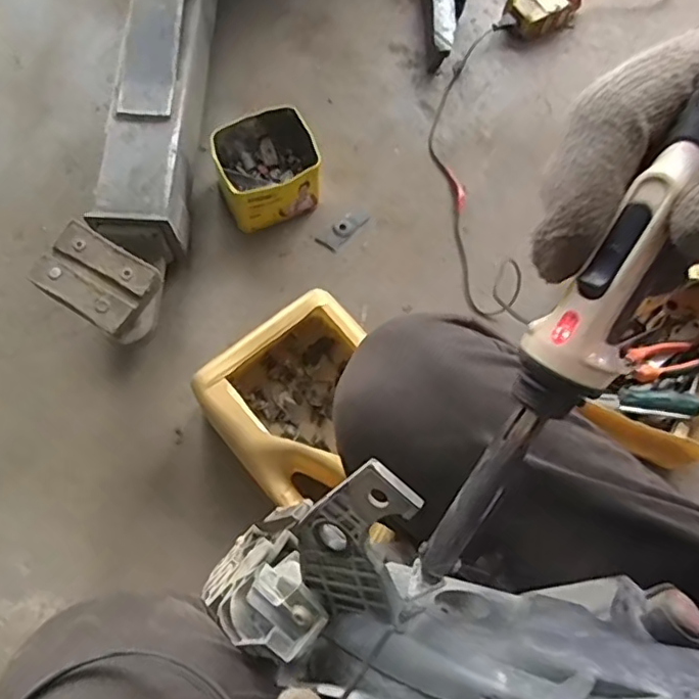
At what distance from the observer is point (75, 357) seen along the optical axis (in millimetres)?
754

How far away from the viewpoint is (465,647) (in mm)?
225

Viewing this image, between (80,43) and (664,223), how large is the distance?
1.03 m

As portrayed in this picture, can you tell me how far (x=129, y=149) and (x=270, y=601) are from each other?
651mm

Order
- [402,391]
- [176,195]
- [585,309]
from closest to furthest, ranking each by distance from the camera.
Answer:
[585,309] < [402,391] < [176,195]

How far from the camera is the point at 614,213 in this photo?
0.18 meters

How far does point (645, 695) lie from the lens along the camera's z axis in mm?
194

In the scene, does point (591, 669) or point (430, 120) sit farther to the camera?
point (430, 120)

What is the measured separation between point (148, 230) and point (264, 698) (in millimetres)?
583

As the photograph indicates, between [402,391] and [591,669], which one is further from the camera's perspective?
[402,391]

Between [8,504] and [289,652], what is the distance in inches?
23.12

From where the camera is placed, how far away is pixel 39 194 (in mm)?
837

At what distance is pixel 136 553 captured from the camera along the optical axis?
696 mm

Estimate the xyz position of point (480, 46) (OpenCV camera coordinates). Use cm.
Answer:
(21.2, -49.5, 100.2)

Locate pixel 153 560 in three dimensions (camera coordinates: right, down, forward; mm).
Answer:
(-233, 251, 693)

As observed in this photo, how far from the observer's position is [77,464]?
2.374 ft

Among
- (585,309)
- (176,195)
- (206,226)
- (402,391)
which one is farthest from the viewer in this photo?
(206,226)

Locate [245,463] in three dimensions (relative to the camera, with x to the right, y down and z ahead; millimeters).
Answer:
(-119, 130, 675)

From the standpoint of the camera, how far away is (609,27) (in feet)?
3.44

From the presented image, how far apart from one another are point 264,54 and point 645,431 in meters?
0.80

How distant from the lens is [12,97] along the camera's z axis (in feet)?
2.92

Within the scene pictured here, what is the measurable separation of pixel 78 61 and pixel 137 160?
1.074 feet

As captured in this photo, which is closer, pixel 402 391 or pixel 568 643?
pixel 568 643
